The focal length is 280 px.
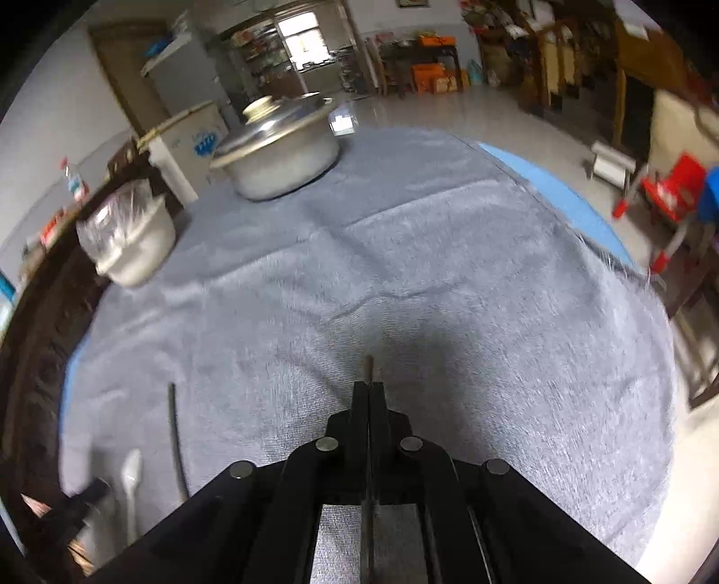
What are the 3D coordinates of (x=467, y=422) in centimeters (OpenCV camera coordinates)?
(5.9, 6.1, 14.2)

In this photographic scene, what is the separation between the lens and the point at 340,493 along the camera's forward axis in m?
0.066

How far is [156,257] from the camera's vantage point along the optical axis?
1.167 feet

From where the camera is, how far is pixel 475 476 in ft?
0.223

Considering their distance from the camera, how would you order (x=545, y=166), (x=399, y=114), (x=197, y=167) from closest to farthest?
(x=545, y=166)
(x=197, y=167)
(x=399, y=114)

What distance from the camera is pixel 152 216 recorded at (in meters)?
0.324

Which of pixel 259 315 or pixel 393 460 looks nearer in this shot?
pixel 393 460

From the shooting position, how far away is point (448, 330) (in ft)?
0.585

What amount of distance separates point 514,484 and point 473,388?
9.9cm

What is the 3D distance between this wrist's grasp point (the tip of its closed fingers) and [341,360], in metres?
0.060

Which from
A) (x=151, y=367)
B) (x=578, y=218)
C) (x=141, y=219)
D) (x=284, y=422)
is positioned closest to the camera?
(x=284, y=422)

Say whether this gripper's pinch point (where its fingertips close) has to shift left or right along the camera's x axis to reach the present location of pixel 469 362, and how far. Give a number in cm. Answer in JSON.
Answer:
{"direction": "right", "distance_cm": 6.5}

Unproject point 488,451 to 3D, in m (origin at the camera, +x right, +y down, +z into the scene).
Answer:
(0.069, 0.075, 0.129)

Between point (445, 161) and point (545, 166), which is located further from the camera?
point (545, 166)

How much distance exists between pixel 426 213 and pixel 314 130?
0.652 feet

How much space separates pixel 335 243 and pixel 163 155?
1624 mm

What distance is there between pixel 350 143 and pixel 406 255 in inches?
12.99

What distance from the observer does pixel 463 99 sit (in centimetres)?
235.7

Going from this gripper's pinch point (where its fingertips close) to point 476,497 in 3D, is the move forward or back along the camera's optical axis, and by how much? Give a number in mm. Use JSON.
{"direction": "back", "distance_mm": 68}

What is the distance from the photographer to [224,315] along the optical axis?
246 millimetres

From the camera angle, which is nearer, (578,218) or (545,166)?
(578,218)

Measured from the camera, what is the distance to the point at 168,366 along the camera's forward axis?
23.1 cm

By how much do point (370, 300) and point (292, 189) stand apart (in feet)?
0.803

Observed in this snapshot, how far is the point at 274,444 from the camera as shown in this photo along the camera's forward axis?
163mm

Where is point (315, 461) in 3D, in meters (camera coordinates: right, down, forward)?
(-0.014, 0.042, 0.071)

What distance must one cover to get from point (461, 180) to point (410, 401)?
249 millimetres

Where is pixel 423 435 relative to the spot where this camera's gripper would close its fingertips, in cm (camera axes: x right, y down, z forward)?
(3.3, 3.1, 1.6)
